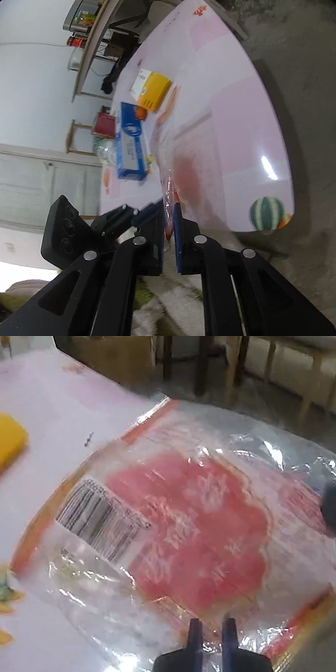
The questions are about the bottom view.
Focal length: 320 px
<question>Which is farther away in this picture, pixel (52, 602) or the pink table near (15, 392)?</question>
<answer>The pink table near (15, 392) is deeper.</answer>
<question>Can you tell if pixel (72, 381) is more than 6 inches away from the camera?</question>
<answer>Yes</answer>
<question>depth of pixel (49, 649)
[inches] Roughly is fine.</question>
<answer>The depth is 5 inches.</answer>
